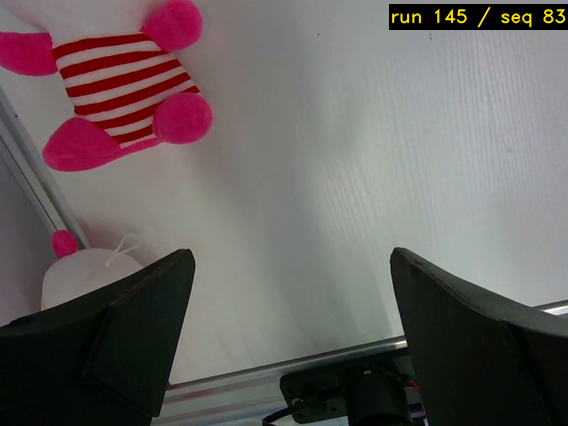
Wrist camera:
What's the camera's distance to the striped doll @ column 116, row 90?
22.7 cm.

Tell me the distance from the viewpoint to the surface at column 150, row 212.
32.8 cm.

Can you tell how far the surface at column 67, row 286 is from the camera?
28.1 cm.

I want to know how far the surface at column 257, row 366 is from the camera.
38.9 cm.

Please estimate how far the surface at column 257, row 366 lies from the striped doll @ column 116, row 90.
31.2 cm.

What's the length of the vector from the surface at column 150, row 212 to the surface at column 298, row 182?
14.4 cm.

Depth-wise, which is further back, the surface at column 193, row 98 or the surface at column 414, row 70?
The surface at column 414, row 70.

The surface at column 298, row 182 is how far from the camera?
31.0 cm.

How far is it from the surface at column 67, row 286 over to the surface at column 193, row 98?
18.6 cm.

